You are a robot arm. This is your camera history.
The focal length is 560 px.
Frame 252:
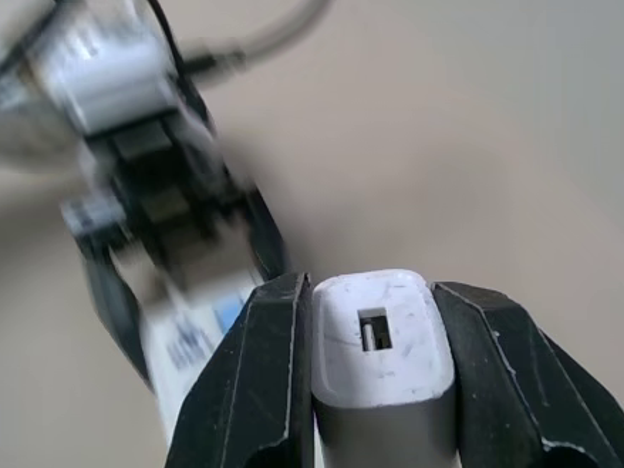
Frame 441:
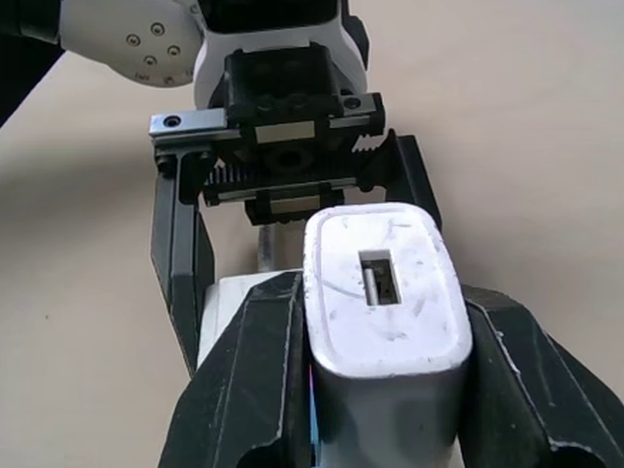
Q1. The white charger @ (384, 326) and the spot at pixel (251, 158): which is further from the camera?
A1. The spot at pixel (251, 158).

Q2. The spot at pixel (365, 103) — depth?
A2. 18.4 centimeters.

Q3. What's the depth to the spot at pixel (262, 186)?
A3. 20.2 centimeters.

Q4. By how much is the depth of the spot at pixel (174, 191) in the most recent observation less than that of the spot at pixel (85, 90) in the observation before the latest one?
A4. 4.5 centimeters.

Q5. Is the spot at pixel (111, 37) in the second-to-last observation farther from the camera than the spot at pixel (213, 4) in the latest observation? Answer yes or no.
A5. Yes.

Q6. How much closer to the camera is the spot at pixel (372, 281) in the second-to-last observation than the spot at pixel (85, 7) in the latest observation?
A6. 13.6 centimeters.

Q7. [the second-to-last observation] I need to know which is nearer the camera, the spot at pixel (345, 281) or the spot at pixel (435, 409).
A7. The spot at pixel (435, 409).

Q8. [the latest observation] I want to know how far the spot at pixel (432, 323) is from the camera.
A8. 7.6 centimeters.

